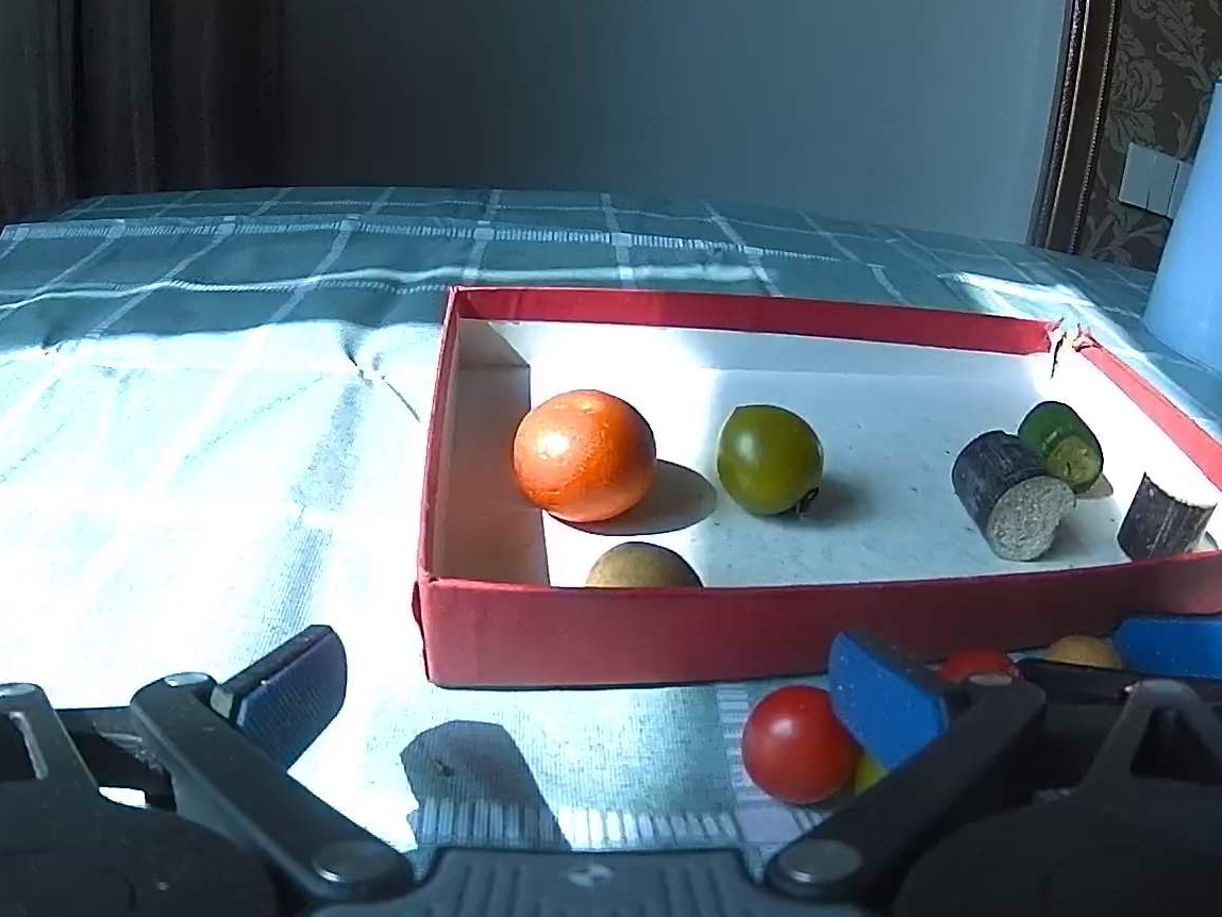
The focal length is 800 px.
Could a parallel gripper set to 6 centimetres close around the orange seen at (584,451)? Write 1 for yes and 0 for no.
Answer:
1
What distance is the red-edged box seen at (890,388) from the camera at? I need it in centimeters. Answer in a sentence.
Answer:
I'd say 34.3 centimetres.
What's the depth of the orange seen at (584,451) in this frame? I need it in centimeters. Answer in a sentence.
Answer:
The camera is 22.5 centimetres from the orange seen at (584,451).
